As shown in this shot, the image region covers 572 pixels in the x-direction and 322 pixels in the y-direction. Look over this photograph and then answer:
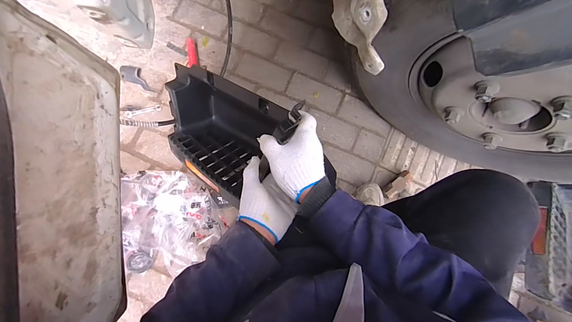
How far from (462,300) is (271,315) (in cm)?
23.4

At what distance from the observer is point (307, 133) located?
426mm

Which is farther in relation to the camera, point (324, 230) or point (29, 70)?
point (324, 230)

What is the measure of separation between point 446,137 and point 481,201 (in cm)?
41.9

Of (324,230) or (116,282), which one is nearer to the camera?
(116,282)

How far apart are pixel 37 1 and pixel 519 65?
1365 mm

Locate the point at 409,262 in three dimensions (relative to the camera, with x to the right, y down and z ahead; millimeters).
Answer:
(169, 139, 363)

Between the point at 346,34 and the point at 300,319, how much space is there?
0.407 m

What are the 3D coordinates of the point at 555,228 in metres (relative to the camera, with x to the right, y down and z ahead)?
(0.813, 0.203, 0.804)

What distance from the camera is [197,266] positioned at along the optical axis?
405 mm

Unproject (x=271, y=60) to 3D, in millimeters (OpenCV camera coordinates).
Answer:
(-54, -369, 978)

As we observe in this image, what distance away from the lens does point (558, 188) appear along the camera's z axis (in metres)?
0.854

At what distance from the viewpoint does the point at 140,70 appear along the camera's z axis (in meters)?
0.952

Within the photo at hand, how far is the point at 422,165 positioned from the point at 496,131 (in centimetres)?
31.9

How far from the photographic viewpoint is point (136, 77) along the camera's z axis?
3.084ft

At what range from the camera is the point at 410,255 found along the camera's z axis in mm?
369

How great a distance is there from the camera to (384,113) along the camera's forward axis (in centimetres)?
83.9

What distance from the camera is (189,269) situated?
0.409 meters

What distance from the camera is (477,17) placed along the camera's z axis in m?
0.246

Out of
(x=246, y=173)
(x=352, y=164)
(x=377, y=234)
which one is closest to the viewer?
(x=377, y=234)

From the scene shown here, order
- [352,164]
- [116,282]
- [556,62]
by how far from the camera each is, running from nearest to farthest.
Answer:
[556,62], [116,282], [352,164]

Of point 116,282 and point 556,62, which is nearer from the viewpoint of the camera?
point 556,62

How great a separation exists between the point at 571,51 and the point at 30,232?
1.557 ft
